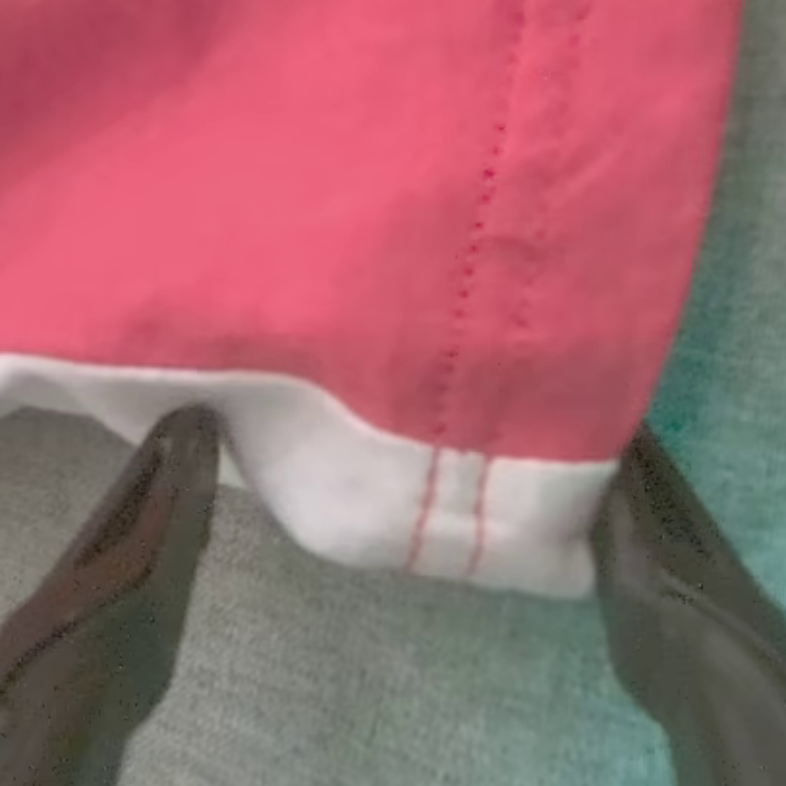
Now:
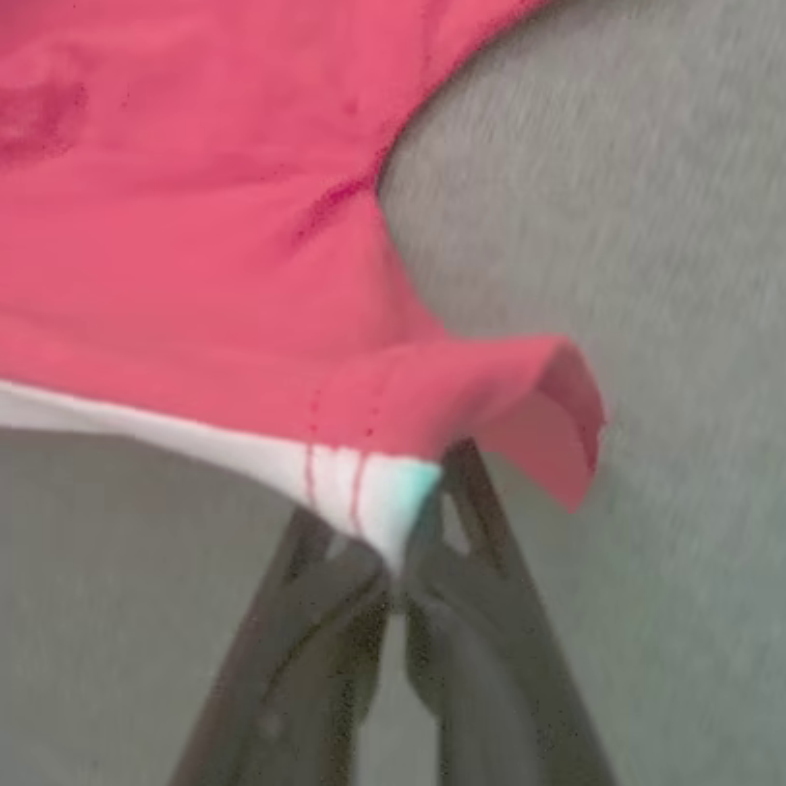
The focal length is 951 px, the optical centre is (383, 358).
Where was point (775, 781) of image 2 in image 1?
out of view
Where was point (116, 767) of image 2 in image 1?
out of view
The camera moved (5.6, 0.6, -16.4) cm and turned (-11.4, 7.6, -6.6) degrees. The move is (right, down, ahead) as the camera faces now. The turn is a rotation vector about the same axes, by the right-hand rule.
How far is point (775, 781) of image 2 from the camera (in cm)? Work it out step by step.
In image 1: out of view, so can't triangulate
Estimated depth ≈ 21.1 cm
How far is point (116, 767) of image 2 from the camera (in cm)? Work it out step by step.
In image 1: out of view, so can't triangulate
Estimated depth ≈ 27.6 cm
